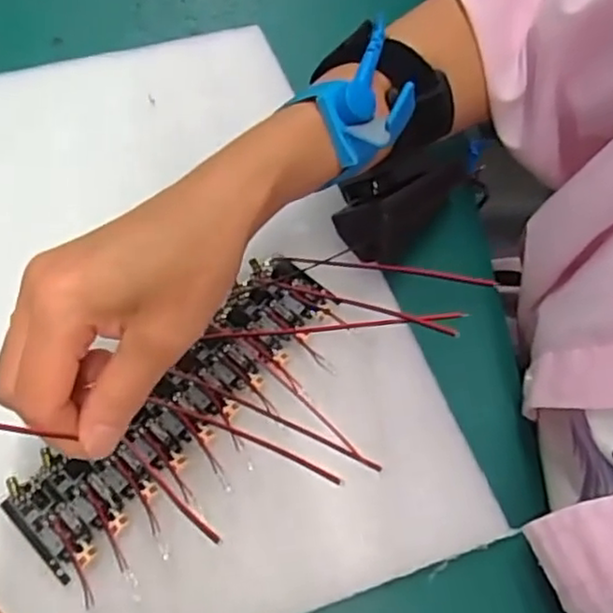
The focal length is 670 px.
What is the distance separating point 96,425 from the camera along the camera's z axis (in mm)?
226

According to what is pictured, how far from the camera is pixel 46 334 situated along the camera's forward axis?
0.674ft

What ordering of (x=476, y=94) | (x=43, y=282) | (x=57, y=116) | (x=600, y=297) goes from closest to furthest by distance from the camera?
(x=43, y=282) < (x=600, y=297) < (x=476, y=94) < (x=57, y=116)

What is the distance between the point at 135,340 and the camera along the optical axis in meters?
0.216

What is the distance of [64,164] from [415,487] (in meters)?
0.244

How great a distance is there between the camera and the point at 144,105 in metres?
0.376

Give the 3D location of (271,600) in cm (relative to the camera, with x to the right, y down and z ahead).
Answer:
(-1.5, 11.0, 27.2)

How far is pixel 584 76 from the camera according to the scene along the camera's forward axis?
0.294 m

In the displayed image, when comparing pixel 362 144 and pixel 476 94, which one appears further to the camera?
pixel 476 94

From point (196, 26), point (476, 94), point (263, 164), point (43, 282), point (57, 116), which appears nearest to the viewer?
point (43, 282)

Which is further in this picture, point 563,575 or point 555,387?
point 555,387

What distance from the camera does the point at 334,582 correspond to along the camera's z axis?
278mm

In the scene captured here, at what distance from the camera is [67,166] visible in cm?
35.9

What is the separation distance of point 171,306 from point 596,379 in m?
0.162

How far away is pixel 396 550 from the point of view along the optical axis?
0.286m

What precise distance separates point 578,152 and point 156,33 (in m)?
0.263

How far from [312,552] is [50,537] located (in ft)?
0.335

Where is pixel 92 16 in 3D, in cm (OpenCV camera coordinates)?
(-14.2, -19.3, 41.5)

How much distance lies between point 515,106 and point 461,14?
49 millimetres

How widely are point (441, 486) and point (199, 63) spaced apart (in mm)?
269

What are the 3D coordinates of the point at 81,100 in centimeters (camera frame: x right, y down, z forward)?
(-13.2, -12.1, 37.3)

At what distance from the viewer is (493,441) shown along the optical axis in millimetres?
321
